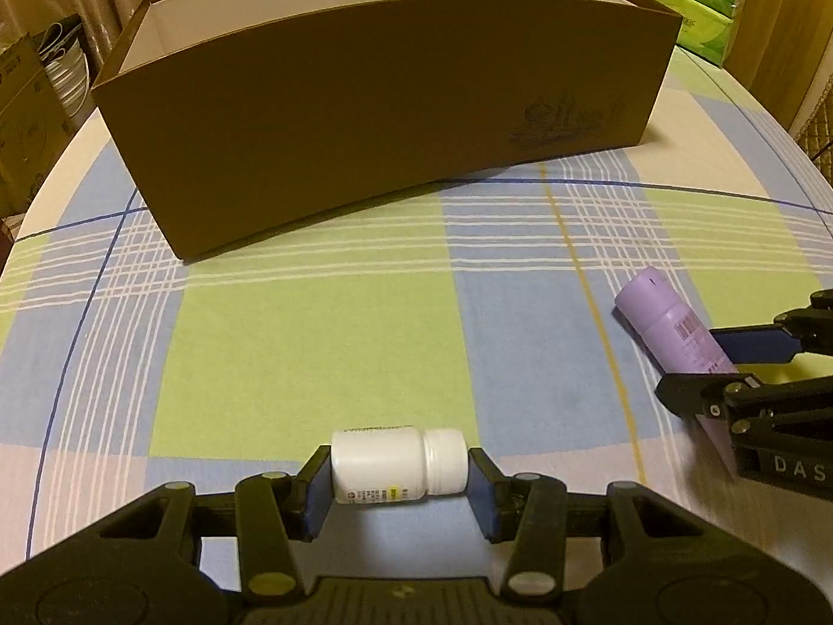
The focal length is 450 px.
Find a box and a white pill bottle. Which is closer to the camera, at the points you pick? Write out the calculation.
Box: at (260, 100), depth ≈ 16.6 cm
White pill bottle: at (376, 463), depth ≈ 13.8 cm
Compare the depths: 13.8 < 16.6
Answer: white pill bottle
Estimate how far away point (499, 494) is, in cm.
10.8
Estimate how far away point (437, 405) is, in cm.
18.3
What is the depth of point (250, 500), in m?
0.090
